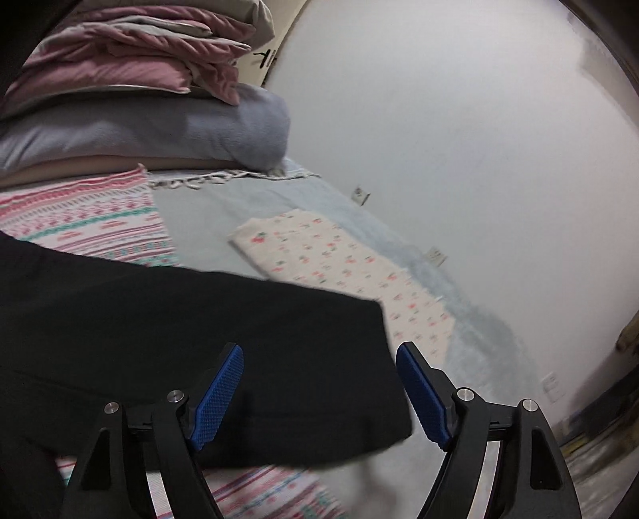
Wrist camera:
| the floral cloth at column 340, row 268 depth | 33.5cm |
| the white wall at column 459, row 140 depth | 79.6cm |
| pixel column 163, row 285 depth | 19.4cm |
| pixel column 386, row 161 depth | 105.2cm |
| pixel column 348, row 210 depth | 51.5cm |
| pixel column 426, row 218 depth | 100.5cm |
